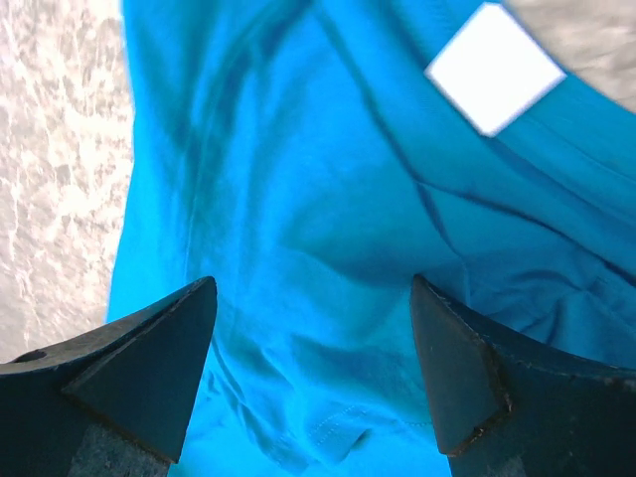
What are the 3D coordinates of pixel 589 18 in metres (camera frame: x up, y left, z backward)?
(0.054, -0.065, -0.095)

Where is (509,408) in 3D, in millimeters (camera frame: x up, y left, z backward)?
(-30, -32, -67)

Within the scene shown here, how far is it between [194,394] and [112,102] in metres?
0.158

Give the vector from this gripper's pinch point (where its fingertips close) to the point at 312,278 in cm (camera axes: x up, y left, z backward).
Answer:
(0.1, 0.0, -1.7)

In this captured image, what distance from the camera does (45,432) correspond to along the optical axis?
0.061 m

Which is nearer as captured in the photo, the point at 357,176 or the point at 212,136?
the point at 357,176

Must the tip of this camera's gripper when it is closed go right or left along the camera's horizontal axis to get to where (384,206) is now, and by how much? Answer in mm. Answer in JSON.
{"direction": "right", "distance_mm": 26}

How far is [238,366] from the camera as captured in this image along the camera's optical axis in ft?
0.680

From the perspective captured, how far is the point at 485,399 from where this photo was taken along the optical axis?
77mm

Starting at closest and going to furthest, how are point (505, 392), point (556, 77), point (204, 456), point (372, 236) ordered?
point (505, 392)
point (556, 77)
point (372, 236)
point (204, 456)

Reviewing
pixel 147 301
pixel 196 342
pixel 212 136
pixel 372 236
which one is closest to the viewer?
pixel 196 342

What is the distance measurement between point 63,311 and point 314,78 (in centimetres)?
35.1

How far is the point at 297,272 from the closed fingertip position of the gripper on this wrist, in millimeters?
22

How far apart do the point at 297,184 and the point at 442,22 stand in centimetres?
7.5

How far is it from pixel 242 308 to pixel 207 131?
0.086 m

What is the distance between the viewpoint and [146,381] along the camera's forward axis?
9.1cm

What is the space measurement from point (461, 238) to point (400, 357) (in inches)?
2.34

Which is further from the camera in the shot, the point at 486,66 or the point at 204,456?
the point at 204,456

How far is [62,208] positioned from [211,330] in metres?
0.208

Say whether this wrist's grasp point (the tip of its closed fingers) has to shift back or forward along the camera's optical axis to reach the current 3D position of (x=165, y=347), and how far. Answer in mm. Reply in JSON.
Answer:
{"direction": "back", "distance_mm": 49}

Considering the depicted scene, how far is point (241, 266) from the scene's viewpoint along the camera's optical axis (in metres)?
0.187

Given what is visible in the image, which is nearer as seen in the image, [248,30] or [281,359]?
[248,30]

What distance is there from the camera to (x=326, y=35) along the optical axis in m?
0.129

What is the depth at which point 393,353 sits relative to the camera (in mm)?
162

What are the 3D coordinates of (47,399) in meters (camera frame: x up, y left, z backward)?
(-0.025, 0.043, -0.059)

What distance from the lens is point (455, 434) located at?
95mm

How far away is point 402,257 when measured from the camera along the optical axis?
14.5 cm
